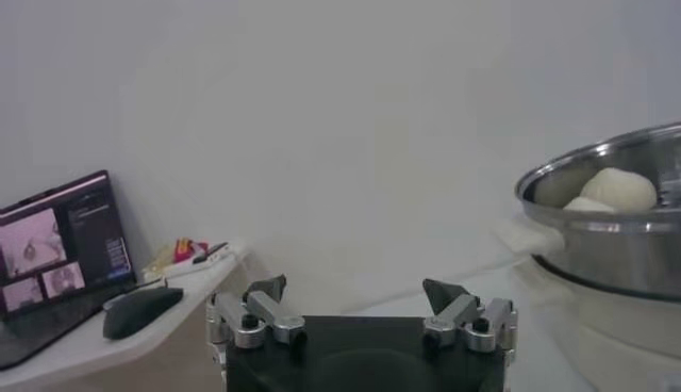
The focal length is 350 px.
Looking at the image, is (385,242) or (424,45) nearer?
(424,45)

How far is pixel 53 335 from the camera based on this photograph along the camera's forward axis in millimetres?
556

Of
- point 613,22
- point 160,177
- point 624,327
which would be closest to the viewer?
point 624,327

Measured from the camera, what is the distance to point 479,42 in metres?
0.624

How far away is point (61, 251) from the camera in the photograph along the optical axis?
74.7 centimetres

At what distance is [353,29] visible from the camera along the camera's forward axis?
25.34 inches

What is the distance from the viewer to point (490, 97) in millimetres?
639

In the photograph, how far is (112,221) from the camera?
73.2cm

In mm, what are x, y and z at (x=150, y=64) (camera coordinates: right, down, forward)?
(-383, -265, 693)

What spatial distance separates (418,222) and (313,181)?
0.225 m

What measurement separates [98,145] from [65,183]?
122 mm

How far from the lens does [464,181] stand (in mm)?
673

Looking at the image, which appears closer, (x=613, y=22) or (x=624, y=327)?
(x=624, y=327)

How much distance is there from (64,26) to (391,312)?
0.864m

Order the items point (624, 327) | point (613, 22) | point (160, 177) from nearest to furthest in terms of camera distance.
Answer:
point (624, 327)
point (613, 22)
point (160, 177)

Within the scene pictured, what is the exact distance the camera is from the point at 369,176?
689 millimetres

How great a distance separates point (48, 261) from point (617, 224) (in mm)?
988

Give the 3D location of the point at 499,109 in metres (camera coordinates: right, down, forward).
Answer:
(0.290, -0.162, 0.641)

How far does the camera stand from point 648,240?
0.872ft

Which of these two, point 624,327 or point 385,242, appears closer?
point 624,327

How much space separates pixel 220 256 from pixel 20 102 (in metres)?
0.548

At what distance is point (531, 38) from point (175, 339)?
958mm

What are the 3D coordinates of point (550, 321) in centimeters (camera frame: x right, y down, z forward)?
(30.0, 17.8, 49.9)
